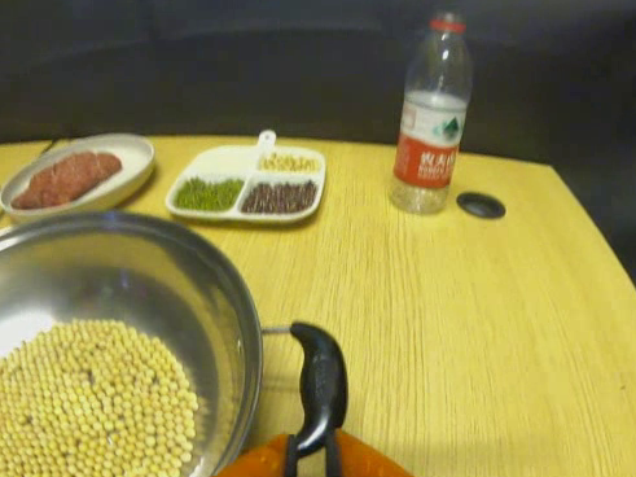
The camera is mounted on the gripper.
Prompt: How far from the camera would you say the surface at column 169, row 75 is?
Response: Approx. 535 mm

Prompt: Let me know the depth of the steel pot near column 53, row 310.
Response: Approx. 267 mm

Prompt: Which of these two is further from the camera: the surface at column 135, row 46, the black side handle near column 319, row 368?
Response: The surface at column 135, row 46

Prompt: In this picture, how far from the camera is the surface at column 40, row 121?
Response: Approx. 592 mm

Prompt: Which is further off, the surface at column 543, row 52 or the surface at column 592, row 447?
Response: The surface at column 543, row 52

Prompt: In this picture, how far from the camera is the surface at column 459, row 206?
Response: Approx. 434 mm

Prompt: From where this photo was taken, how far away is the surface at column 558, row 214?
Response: Approx. 428 mm

